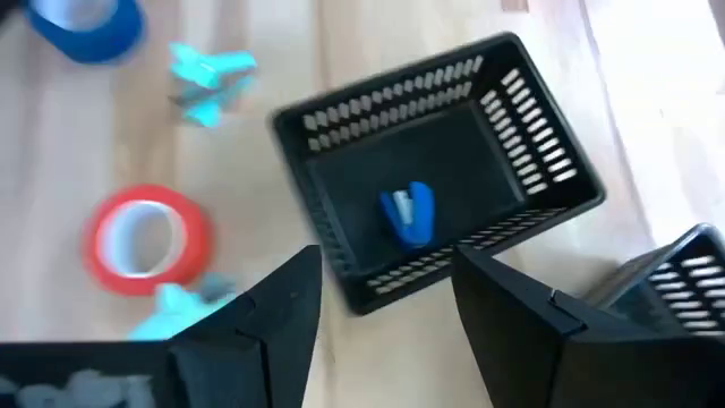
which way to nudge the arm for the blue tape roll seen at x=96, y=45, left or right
left

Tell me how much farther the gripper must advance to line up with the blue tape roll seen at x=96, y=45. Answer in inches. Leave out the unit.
6.3

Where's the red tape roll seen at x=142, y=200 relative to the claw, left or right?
left

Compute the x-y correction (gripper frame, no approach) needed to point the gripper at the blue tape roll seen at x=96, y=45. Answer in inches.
left: 7.1 and up: 2.7

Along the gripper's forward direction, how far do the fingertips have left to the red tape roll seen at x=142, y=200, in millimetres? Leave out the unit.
96

